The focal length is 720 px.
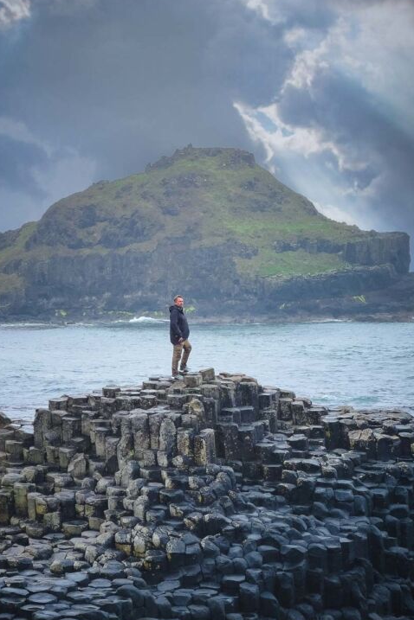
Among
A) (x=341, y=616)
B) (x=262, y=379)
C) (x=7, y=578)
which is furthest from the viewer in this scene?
(x=262, y=379)

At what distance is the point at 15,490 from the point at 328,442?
31.7 feet

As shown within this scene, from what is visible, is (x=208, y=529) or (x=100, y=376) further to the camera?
(x=100, y=376)

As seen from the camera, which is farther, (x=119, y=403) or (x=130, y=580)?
(x=119, y=403)

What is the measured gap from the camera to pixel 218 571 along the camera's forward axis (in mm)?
14505

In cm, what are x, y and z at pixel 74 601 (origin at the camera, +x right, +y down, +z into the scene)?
(-228, 501, 1214)

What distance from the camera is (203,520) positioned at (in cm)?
1564

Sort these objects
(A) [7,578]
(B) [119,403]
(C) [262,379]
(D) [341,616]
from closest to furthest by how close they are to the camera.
1. (A) [7,578]
2. (D) [341,616]
3. (B) [119,403]
4. (C) [262,379]

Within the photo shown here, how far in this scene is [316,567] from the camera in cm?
1554

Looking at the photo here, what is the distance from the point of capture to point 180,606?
1332 centimetres

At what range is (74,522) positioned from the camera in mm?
16907

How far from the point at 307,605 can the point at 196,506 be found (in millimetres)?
3233

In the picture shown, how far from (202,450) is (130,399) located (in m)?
3.28

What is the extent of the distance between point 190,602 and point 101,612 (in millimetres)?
2383

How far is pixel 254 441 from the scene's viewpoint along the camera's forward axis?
19599 mm

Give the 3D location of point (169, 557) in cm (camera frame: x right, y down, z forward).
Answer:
(-76, 501, 1440)

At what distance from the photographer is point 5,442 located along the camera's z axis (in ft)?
68.4

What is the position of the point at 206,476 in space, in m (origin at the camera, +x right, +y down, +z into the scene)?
(-0.01, 4.05, 17.31)

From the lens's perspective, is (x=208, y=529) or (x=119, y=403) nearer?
(x=208, y=529)

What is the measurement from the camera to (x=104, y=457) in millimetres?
19043

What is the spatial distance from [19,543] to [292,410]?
33.8 feet

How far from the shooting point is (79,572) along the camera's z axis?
44.1 ft

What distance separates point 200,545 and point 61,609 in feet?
12.7
